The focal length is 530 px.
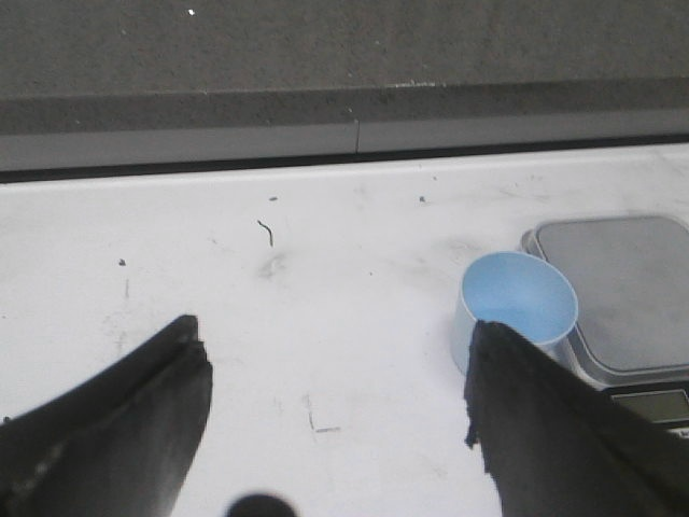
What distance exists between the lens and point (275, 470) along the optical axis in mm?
346

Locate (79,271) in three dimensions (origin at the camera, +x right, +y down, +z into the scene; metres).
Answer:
(-0.224, 0.031, 0.447)

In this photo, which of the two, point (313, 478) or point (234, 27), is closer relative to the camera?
point (313, 478)

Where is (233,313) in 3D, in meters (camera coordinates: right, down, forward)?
(-0.090, 0.064, 0.426)

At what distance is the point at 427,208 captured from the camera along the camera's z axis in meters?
0.515

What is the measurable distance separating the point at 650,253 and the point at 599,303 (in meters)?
0.074

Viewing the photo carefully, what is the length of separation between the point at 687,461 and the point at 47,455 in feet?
0.255

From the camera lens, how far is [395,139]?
548 millimetres

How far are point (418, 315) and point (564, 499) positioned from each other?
0.357 meters

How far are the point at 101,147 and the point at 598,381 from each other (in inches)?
18.42

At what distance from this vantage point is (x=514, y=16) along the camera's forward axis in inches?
23.10

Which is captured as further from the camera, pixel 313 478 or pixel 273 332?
pixel 273 332

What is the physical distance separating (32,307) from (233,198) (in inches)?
7.49

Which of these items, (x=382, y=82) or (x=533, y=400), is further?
(x=382, y=82)

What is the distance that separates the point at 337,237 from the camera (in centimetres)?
48.5

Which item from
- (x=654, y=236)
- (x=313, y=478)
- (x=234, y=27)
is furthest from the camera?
(x=234, y=27)

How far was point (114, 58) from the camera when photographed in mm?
493

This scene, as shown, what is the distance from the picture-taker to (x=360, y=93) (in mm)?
485

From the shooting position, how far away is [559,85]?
508mm

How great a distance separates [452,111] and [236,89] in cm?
20.7

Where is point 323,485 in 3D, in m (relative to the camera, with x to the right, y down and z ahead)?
(-0.014, 0.161, 0.342)

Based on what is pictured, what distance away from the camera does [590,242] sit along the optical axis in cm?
43.9

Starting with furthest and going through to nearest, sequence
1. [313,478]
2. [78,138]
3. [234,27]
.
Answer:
[234,27]
[78,138]
[313,478]
